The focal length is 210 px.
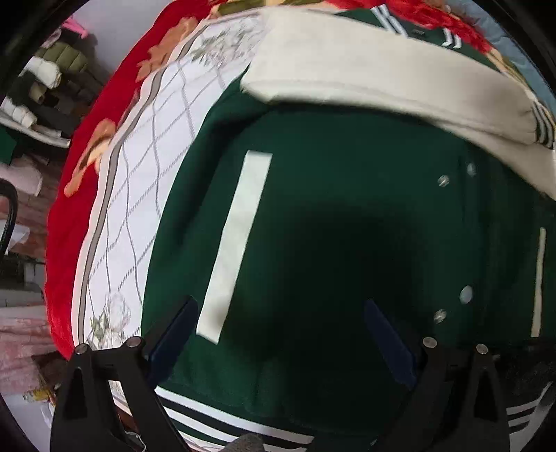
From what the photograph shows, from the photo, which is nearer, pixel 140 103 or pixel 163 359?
pixel 163 359

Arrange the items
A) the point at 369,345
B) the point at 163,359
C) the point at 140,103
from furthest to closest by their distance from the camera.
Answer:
the point at 140,103 > the point at 369,345 > the point at 163,359

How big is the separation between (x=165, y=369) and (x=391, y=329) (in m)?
0.098

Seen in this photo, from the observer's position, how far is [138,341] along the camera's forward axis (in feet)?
0.210

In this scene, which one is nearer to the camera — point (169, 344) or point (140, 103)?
point (169, 344)

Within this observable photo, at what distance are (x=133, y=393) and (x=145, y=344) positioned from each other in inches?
1.05

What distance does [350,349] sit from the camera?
10.4 centimetres

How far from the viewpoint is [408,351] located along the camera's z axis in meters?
0.060

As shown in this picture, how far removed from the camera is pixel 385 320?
8.1cm

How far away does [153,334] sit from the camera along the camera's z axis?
0.070 metres

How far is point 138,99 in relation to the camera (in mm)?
254

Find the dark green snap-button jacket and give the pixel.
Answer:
(330,243)

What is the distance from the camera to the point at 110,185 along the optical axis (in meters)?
0.228

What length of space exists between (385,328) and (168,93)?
0.379 meters

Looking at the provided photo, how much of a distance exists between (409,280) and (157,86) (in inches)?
16.89

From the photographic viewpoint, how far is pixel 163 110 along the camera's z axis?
0.232 metres

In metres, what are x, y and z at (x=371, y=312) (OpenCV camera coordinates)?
(0.048, 0.037, 0.095)

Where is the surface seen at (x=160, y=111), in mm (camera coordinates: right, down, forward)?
(-171, -185, 232)
